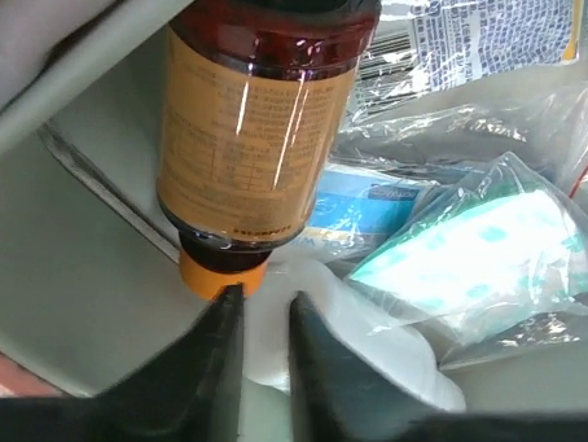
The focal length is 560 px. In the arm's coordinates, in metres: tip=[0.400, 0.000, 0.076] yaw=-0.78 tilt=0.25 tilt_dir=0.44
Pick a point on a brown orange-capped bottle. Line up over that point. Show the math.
Brown orange-capped bottle: at (270, 38)
Going straight down, the gripper lands at: (257, 270)
Error right in the picture ≈ 0.001 m
Error up in the picture ≈ 0.071 m
Picture right, in the arm's axes = (cos(yaw), sin(yaw)) = (cos(-0.78), sin(-0.78)) = (0.711, -0.703)
Picture up, in the arm's axes = (-sin(yaw), cos(yaw)) = (0.703, 0.711)
Move = error right * picture right + error up * picture up = 0.001 * (0.711, -0.703) + 0.071 * (0.703, 0.711) = (0.051, 0.050) m
Goal = tip + move = (0.400, 0.000) + (0.051, 0.050) = (0.451, 0.050) m
Distance to move = sqrt(0.051^2 + 0.050^2) = 0.071 m
Already lined up (within 0.02 m)? 0.071 >= 0.02, so no
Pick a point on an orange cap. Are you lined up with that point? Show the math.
Orange cap: at (201, 278)
Going straight down, the gripper lands at: (257, 270)
Error right in the picture ≈ -0.016 m
Error up in the picture ≈ -0.003 m
Picture right, in the arm's axes = (cos(yaw), sin(yaw)) = (cos(-0.78), sin(-0.78)) = (0.711, -0.703)
Picture up, in the arm's axes = (-sin(yaw), cos(yaw)) = (0.703, 0.711)
Move = error right * picture right + error up * picture up = -0.016 * (0.711, -0.703) + (-0.003) * (0.703, 0.711) = (-0.013, 0.009) m
Goal = tip + move = (0.400, 0.000) + (-0.013, 0.009) = (0.387, 0.009) m
Distance to move = sqrt((-0.013)^2 + 0.009^2) = 0.016 m
Lined up (within 0.02 m)? 0.016 < 0.02, so yes
